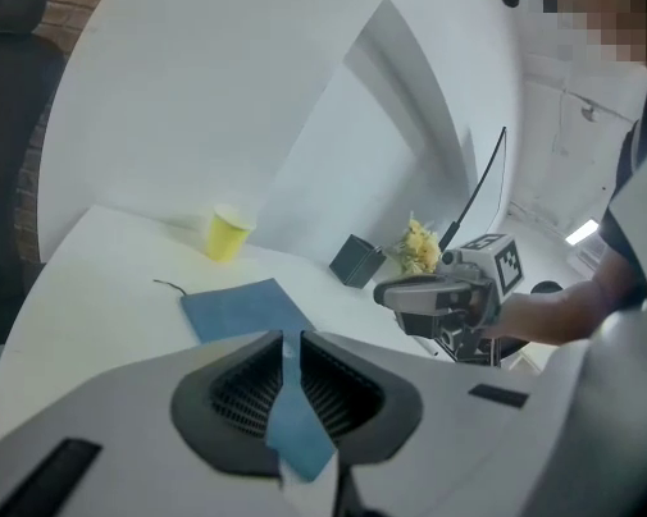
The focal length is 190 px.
**Which is further off, the notebook near (246, 307) or point (278, 264)? Reply in plain English.**
Point (278, 264).

**Compute the depth of point (323, 284) in camera coordinates. Reply in plain English.**
The depth is 45.2 cm.

**Of the two, point (226, 100) and point (374, 358), which is closest to the camera? Reply in plain English.**
Point (374, 358) is in front.

